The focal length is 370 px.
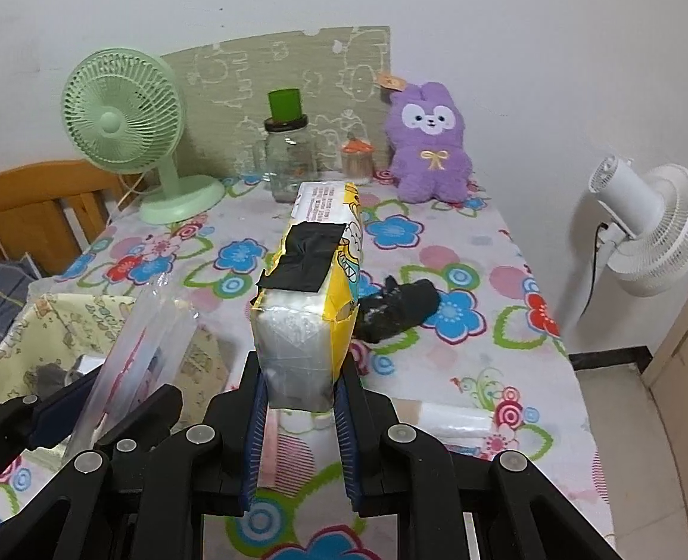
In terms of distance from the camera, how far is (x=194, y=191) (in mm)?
632

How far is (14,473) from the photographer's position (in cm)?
21.6

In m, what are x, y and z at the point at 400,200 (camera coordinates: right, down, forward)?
(0.096, -0.131, 0.597)

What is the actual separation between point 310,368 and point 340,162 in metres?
0.663

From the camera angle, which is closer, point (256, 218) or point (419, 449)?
point (419, 449)

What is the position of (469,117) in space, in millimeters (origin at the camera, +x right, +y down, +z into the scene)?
(251, -309, 634)

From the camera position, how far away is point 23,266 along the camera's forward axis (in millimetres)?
799

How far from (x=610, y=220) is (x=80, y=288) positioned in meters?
0.965

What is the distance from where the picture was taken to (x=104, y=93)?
0.396 metres

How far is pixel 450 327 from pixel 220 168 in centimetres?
58.4

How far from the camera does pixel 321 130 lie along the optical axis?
26.38 inches

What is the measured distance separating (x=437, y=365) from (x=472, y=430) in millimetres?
84

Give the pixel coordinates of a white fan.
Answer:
(652, 225)

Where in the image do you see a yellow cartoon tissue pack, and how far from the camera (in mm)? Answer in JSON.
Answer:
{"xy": [311, 291], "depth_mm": 95}

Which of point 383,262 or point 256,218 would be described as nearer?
point 383,262

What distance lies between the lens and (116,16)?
1.611 ft

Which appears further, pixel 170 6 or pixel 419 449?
pixel 170 6

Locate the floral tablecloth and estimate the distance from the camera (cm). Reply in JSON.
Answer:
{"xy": [451, 340], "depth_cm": 36.2}

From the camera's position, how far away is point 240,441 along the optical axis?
76 mm

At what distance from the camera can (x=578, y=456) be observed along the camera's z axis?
0.801ft
